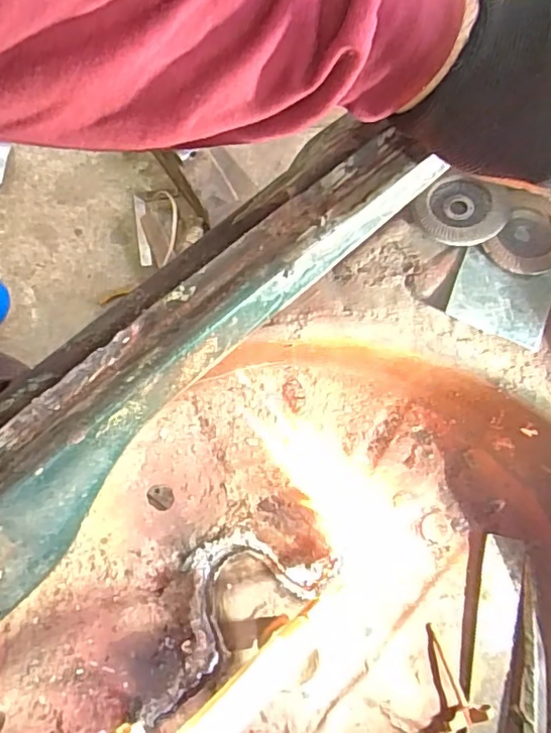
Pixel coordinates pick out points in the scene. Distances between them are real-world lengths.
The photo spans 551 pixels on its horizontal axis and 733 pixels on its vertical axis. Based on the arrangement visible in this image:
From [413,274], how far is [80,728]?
529 millimetres

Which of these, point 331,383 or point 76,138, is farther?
point 331,383

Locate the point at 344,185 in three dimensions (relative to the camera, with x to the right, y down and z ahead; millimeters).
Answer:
(34, -89, 286)

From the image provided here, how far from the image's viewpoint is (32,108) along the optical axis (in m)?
0.226

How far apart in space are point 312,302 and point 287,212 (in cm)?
25.4

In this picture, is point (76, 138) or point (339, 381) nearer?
point (76, 138)

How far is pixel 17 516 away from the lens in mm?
247

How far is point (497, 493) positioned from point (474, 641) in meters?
0.149

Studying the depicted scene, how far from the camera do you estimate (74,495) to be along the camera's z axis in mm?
264

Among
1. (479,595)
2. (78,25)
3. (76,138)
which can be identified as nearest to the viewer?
(78,25)

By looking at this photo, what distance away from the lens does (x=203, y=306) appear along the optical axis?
0.874 ft

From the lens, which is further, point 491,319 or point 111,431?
point 491,319

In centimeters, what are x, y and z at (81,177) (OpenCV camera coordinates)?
(-51.8, -50.3, 155.5)

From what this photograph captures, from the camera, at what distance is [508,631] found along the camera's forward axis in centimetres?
57.6

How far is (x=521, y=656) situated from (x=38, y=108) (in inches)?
23.95

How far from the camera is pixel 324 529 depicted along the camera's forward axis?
0.610 meters

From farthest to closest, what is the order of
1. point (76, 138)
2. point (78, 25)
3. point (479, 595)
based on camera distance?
point (479, 595), point (76, 138), point (78, 25)

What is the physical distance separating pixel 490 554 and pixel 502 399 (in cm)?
17.3

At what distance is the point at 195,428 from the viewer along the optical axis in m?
0.629

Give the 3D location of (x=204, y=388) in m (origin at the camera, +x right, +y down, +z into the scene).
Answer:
(-0.075, 0.023, 0.612)

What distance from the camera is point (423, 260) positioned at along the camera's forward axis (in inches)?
21.21

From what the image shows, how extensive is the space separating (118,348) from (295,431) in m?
0.394

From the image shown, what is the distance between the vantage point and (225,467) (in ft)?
2.061
